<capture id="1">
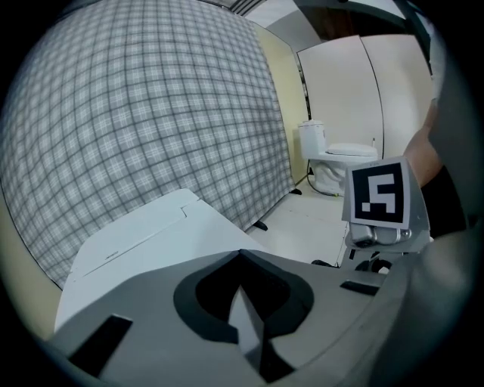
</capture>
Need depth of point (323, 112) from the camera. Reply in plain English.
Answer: The photo places point (323, 112) at a depth of 104.8cm.
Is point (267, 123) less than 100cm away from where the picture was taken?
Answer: Yes.
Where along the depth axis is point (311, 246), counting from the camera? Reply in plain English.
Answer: In this image, the depth of point (311, 246) is roughly 54.6cm.
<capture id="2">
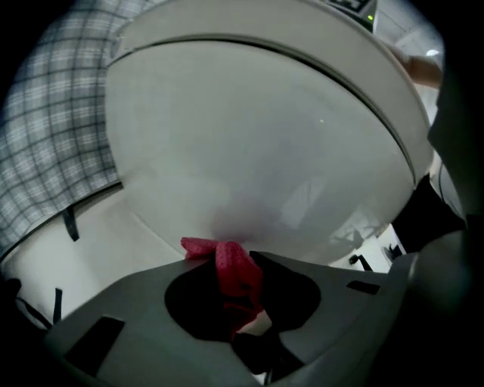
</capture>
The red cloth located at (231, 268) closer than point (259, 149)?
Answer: Yes.
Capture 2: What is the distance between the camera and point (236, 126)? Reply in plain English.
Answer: The camera sees point (236, 126) at a depth of 11.3cm.
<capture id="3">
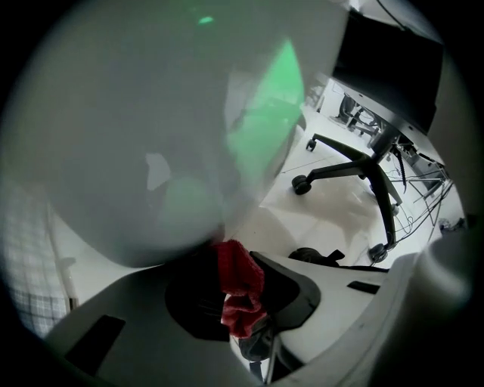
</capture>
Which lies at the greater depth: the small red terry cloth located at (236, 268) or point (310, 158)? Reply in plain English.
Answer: Comparing point (310, 158) and the small red terry cloth located at (236, 268), the more distant object is point (310, 158).
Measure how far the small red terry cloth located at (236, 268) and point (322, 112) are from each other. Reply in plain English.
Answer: Taking depth into account, the small red terry cloth located at (236, 268) and point (322, 112) are 200.9cm apart.
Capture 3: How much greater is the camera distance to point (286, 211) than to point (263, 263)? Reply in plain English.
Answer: Measured from the camera, point (286, 211) sits behind point (263, 263) by 24.3cm.
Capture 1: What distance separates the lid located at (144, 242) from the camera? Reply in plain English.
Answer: Along the camera's viewing axis, the lid located at (144, 242) is 14.7cm out.
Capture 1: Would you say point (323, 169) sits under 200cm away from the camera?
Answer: Yes.
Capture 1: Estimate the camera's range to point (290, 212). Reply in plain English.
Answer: Point (290, 212) sits 84.4cm from the camera.
